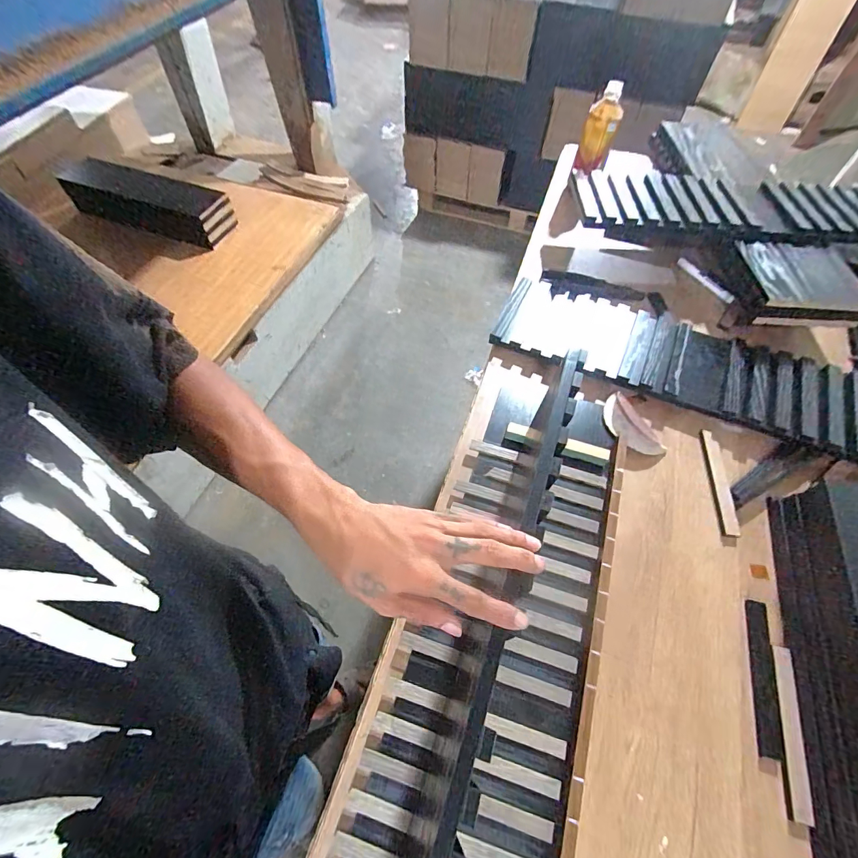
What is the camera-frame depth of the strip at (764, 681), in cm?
49.5
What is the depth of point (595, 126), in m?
0.892
